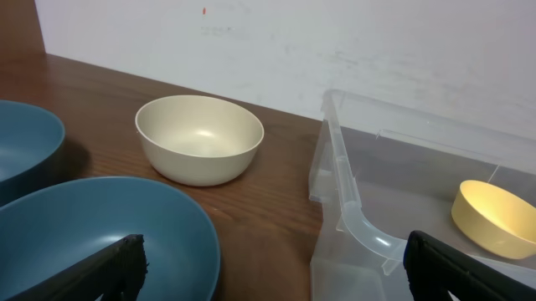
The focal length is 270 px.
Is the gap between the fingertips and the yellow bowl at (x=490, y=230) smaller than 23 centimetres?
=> Nope.
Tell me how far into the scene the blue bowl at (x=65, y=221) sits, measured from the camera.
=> 24.1 centimetres.
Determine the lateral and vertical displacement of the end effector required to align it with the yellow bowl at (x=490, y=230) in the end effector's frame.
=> Right 28.0 centimetres, down 16.9 centimetres.
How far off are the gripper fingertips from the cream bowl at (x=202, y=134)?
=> 36.5 centimetres.
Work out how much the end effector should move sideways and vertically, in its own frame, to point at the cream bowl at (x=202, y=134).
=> Left 10.9 centimetres, down 9.6 centimetres.
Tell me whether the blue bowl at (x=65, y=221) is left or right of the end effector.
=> Left.
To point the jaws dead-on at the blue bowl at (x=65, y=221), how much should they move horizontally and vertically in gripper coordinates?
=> Left 18.2 centimetres, down 9.0 centimetres.
